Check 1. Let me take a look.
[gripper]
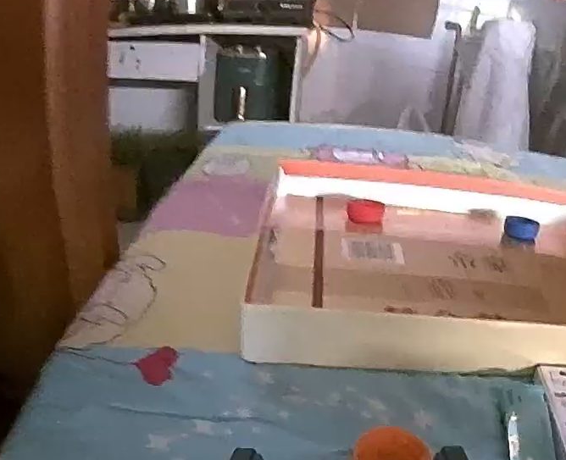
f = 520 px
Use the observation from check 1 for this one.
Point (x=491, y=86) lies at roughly 1.45 m from the camera.
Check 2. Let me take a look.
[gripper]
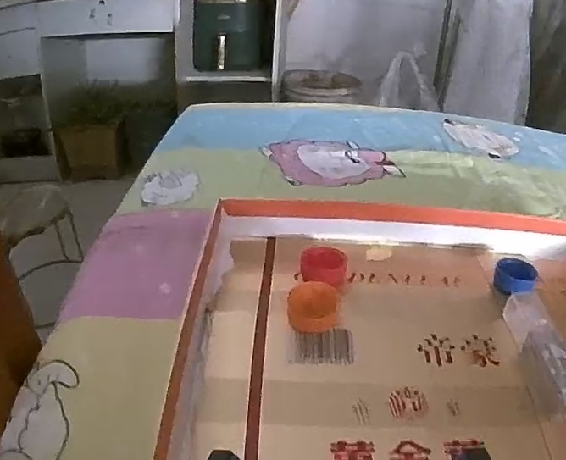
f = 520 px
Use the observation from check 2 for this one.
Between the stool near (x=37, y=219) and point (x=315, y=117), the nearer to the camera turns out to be point (x=315, y=117).
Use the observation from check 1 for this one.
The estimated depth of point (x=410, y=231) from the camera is 0.39 m.
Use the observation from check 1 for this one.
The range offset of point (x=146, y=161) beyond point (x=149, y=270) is 1.65 m.
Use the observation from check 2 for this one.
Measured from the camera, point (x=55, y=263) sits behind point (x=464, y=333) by 1.16 m.
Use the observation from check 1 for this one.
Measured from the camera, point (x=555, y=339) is 0.23 m away.
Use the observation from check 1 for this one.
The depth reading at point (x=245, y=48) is 1.81 m.
